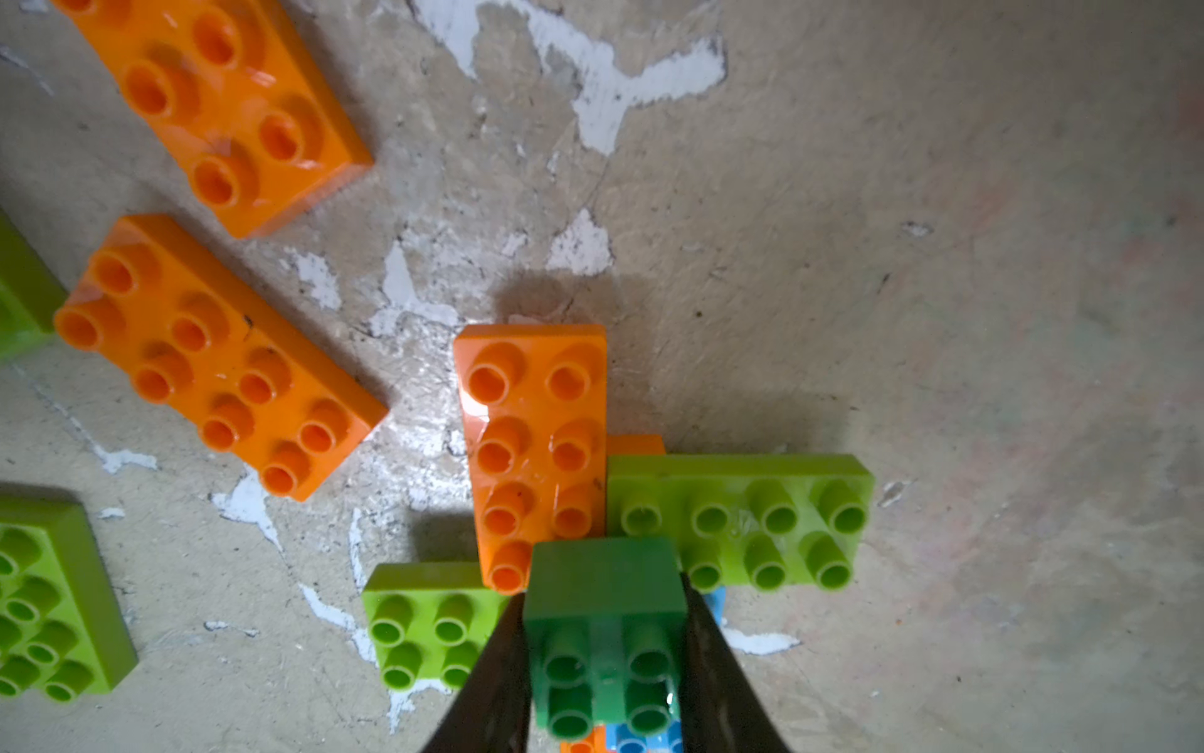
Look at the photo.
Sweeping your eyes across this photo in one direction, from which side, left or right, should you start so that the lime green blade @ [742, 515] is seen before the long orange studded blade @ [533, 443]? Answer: Right
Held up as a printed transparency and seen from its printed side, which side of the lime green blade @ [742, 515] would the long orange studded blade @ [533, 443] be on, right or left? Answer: Left
